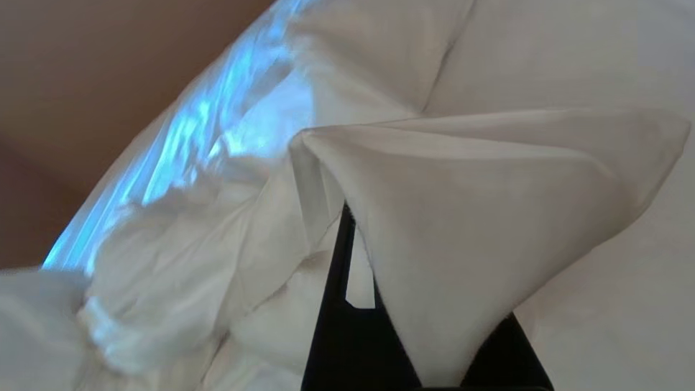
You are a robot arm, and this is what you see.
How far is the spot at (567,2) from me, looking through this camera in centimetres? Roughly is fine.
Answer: 68
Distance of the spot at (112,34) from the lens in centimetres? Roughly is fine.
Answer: 226
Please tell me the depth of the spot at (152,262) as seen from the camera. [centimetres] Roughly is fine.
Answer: 73
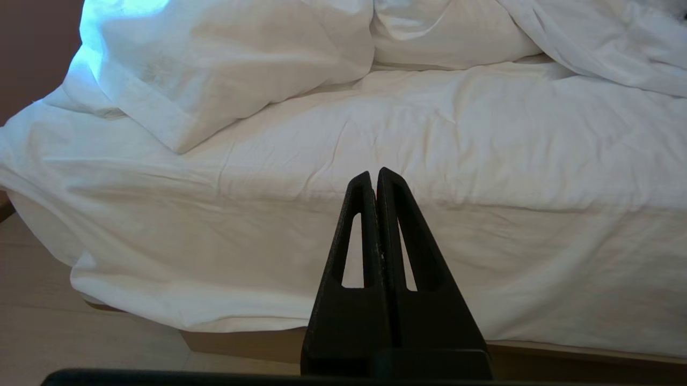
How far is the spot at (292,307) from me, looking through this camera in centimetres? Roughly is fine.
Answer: 52
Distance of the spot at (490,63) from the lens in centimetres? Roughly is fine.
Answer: 59
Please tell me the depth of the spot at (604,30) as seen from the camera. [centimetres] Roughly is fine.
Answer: 50
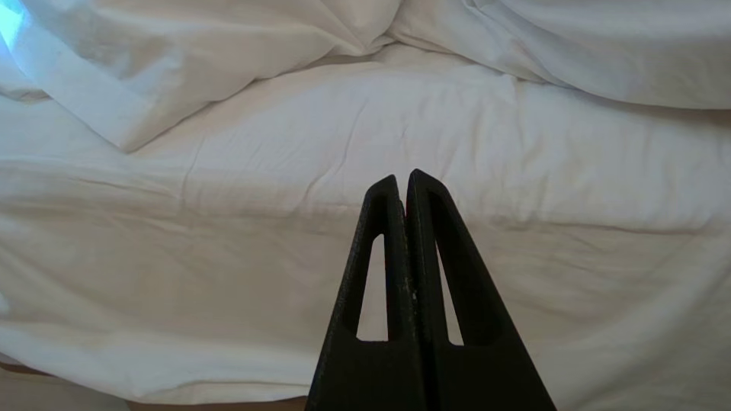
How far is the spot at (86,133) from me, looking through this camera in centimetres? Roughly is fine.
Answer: 45
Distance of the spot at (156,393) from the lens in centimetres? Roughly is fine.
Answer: 53
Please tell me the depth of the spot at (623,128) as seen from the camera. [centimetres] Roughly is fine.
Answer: 42
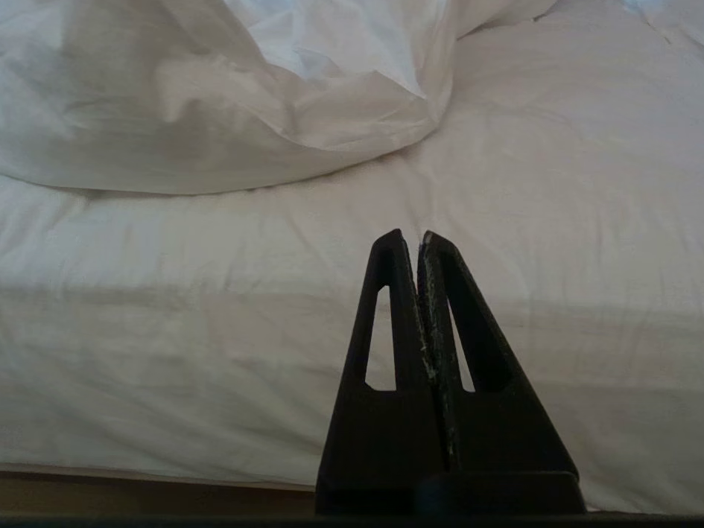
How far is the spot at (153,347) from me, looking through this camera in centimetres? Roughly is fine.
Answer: 39
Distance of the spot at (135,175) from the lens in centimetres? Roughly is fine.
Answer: 39
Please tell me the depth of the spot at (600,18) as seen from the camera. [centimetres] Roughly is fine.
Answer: 82
